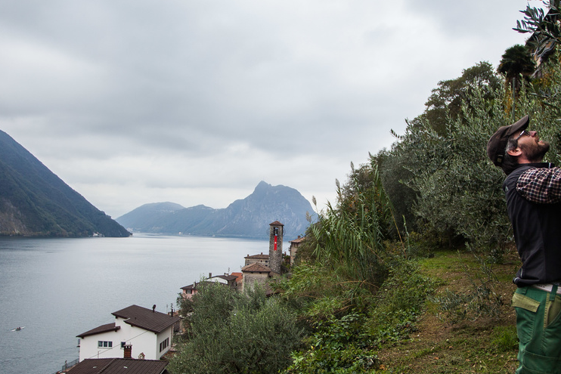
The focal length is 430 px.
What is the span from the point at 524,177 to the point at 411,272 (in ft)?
26.5

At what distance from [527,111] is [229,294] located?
21.4 meters

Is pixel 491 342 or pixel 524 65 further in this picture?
pixel 524 65

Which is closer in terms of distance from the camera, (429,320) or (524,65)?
(429,320)

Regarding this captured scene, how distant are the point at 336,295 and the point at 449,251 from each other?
943 cm

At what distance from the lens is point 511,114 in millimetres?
6811

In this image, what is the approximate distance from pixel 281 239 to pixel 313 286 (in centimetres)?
3649

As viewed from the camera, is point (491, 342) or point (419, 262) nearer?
point (491, 342)

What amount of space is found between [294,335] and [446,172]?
38.1 ft

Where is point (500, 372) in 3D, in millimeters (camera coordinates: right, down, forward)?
(2650, 2236, 4699)

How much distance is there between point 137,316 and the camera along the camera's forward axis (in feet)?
143

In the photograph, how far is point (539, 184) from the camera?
7.55 ft

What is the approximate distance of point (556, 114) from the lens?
18.0ft

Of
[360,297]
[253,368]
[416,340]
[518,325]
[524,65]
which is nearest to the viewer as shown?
[518,325]

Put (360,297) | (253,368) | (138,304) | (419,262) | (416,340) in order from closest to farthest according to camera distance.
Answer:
(416,340) < (360,297) < (419,262) < (253,368) < (138,304)

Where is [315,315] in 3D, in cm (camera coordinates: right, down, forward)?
(92, 329, 1051)

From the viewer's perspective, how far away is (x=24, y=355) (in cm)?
4256

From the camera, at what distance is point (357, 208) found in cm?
1017

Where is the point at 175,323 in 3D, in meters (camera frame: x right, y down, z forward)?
(-11.38, 15.20, 47.23)

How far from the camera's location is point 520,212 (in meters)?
2.48

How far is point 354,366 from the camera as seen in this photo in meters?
5.64

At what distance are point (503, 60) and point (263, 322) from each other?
770 inches

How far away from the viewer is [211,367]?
17.2m
